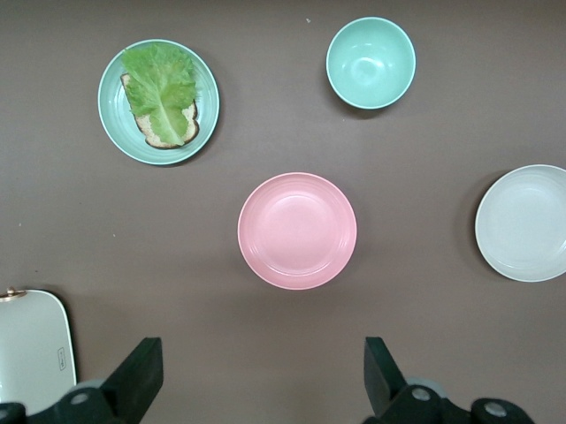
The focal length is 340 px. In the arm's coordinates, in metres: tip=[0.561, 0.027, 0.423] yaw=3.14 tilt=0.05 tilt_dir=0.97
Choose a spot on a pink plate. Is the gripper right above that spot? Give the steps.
Pink plate: pixel (297, 220)
Spot straight below the gripper: (287, 218)
Gap right in the picture: about 0.017 m
Gap up in the picture: about -0.003 m
Picture right, in the arm's axes = (cos(yaw), sin(yaw)) = (cos(3.14), sin(3.14)) = (-1.000, 0.002)
Picture up, in the arm's axes = (-sin(yaw), cos(yaw)) = (-0.002, -1.000)
Move = gap right * picture right + gap up * picture up = 0.017 * (-1.000, 0.002) + (-0.003) * (-0.002, -1.000) = (-0.017, 0.003) m
Goal = tip + move = (0.561, 0.027) + (-0.017, 0.003) = (0.544, 0.030) m
Length of the move = sqrt((-0.017)^2 + 0.003^2) = 0.017 m
Lined up (within 0.02 m)? 0.017 < 0.02, so yes
